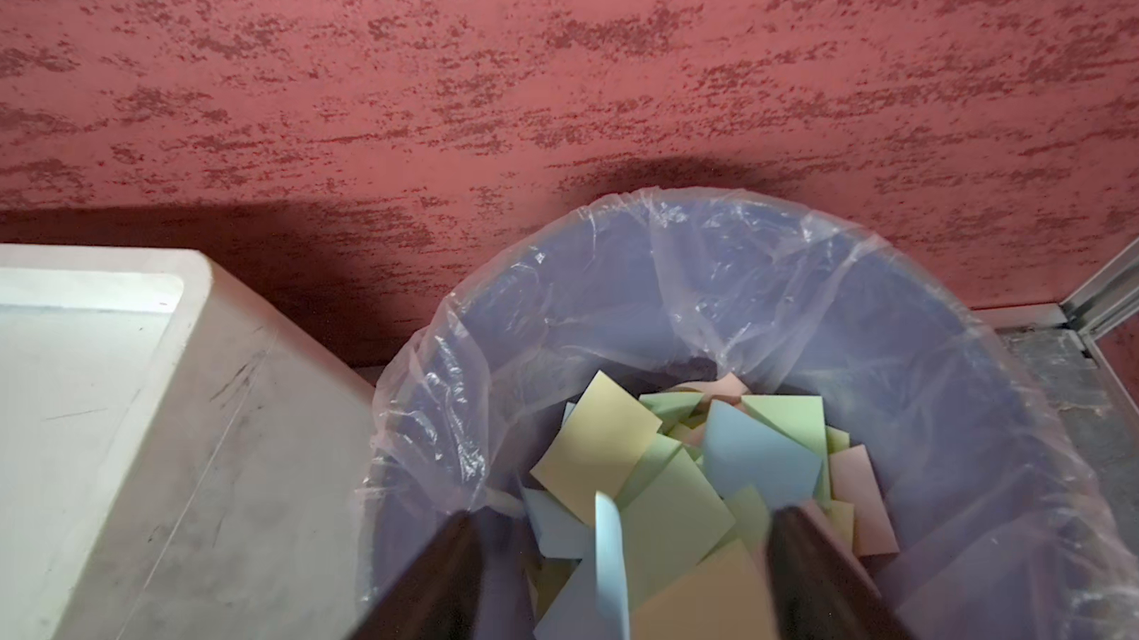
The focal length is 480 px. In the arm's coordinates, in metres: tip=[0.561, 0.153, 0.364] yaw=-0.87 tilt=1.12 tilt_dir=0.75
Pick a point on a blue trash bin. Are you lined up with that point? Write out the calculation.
Blue trash bin: at (942, 439)
Going straight down, the gripper lands at: (659, 613)
Offset right in the picture ≈ 0.128 m
Offset up in the picture ≈ 0.054 m
Picture right, in the arm's axes = (cos(yaw), sin(yaw)) = (cos(-0.87), sin(-0.87)) = (0.645, -0.764)
Picture up, in the arm's axes = (-sin(yaw), cos(yaw)) = (0.764, 0.645)
Move = offset right × picture right + offset up × picture up = 0.128 × (0.645, -0.764) + 0.054 × (0.764, 0.645) = (0.124, -0.063) m
Target = tip + move = (0.561, 0.153) + (0.124, -0.063) = (0.685, 0.090) m
Distance to move = √(0.124² + (-0.063)²) = 0.139 m
Lined up (within 0.02 m)? 0.139 ≥ 0.02, so no
